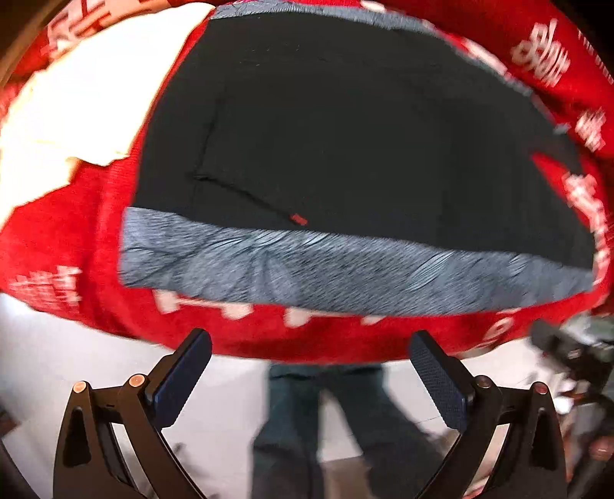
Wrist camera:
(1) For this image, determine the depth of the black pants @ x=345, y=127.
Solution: 11.0 cm
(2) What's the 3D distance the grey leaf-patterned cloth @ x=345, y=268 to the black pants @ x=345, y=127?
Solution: 7.4 cm
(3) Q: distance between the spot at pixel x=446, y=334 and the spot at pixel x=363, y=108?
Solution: 16.5 cm
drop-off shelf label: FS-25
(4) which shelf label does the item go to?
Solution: It goes to shelf FS-25.
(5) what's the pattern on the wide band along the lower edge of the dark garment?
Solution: It has a leaf or floral line pattern over mottled grey.
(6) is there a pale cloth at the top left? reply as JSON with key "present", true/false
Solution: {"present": true}
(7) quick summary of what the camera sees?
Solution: A black garment with grey trim lies on red fabric with white markings, with a cream cloth at the top left, gripper fingers at the bottom and someone's legs in dark trousers below.
